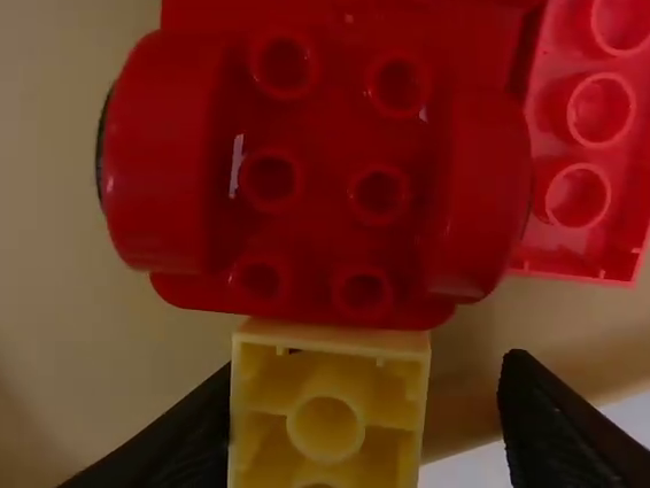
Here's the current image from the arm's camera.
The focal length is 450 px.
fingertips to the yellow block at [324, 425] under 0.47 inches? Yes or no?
No.
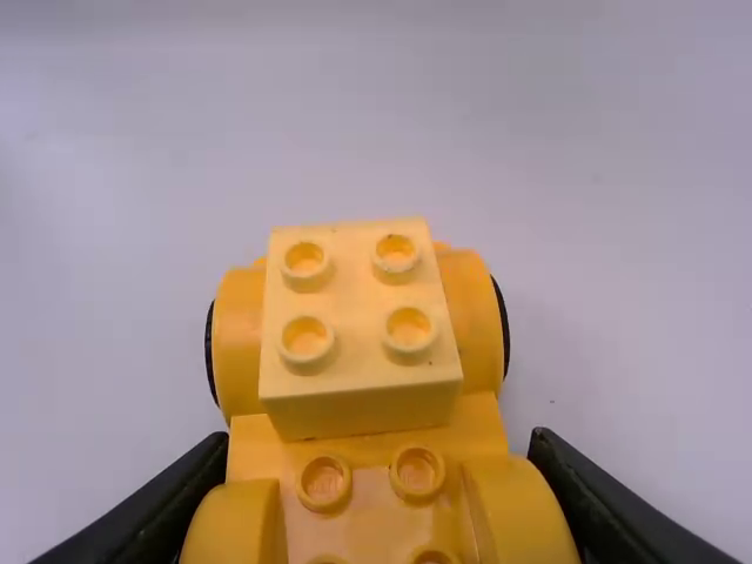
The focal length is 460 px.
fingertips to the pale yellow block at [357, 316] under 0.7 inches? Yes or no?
No.
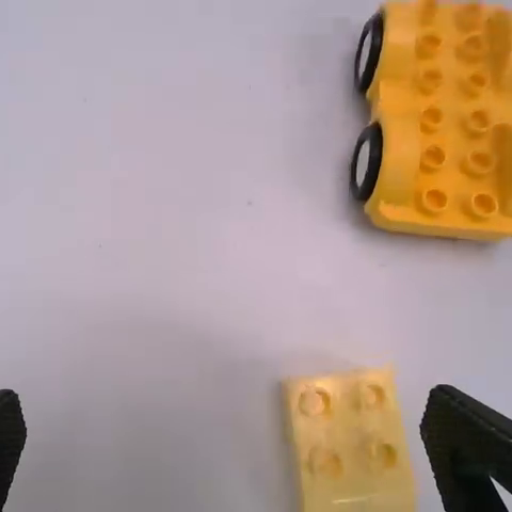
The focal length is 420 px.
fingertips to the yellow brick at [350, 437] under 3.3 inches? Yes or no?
Yes.
